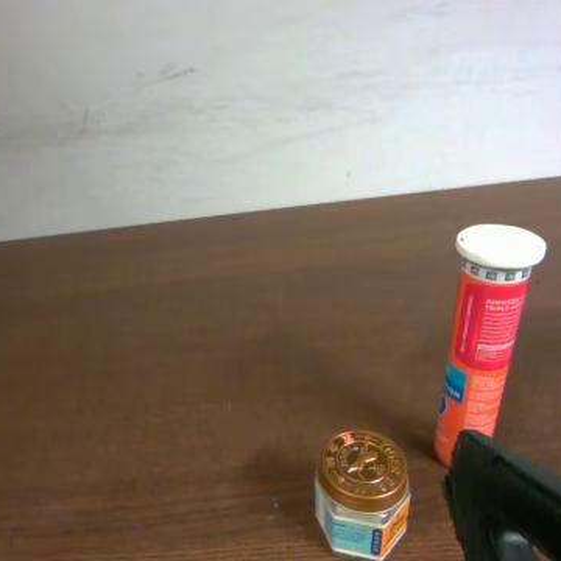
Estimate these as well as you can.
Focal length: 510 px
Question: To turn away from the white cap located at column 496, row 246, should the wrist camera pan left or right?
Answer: Left

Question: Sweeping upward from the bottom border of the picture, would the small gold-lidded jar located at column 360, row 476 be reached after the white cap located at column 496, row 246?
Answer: No

